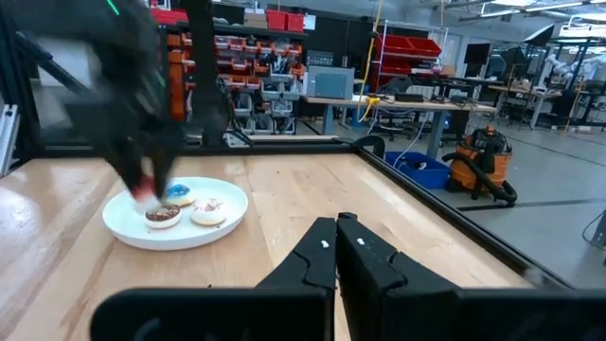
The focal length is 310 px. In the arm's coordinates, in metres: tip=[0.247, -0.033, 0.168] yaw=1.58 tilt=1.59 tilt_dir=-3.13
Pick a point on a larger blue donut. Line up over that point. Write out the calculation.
Larger blue donut: at (177, 190)
Going straight down, the gripper lands: below the image
Offset right in the image ~ -0.202 m
Offset up in the image ~ 0.346 m
Image right, in the arm's axes = (cos(yaw), sin(yaw)) = (cos(1.58), sin(1.58)) = (-0.009, 1.000)
Image up, in the arm's axes = (-sin(yaw), cos(yaw)) = (-1.000, -0.009)
Move = offset right * image right + offset up * image up = -0.202 * (-0.009, 1.000) + 0.346 * (-1.000, -0.009) = (-0.344, -0.205) m
Target = tip + move = (0.247, -0.033) + (-0.344, -0.205) = (-0.097, -0.238) m
Length of the move = sqrt((-0.344)**2 + (-0.205)**2) = 0.400 m
Lined up before moving (within 0.02 m)? 0.400 >= 0.02, so no
